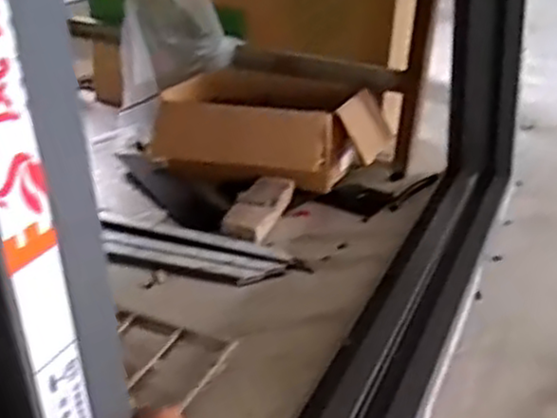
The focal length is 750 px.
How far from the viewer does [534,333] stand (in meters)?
1.182

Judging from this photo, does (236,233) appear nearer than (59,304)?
No

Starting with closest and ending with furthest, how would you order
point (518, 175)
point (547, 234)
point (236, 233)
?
point (236, 233), point (547, 234), point (518, 175)

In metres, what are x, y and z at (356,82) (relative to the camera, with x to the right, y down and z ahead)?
(0.176, -0.287, 1.693)

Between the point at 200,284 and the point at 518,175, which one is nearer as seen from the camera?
the point at 200,284

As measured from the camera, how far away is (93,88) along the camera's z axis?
6.536 ft

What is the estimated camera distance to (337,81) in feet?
5.621

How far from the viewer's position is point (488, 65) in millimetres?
1473

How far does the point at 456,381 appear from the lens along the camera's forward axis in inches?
40.54

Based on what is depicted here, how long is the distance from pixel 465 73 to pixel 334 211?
379 millimetres

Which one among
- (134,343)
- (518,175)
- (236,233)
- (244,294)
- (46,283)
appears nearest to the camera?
(46,283)

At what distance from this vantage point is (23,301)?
0.230 meters

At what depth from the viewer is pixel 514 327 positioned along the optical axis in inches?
46.25

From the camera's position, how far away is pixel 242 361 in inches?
39.52

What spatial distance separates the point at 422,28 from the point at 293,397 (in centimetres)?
89.5

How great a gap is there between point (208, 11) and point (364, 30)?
0.347 m

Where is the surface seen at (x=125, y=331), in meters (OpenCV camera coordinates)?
(-0.217, 0.173, 1.055)

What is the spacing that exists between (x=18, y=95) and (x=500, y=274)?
122.4 centimetres

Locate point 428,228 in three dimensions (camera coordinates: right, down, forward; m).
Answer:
(0.264, 0.034, 1.319)

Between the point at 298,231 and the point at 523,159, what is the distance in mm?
627

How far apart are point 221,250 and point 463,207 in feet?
1.497

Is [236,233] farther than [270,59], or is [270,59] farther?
[270,59]

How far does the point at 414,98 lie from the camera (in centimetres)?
159.6
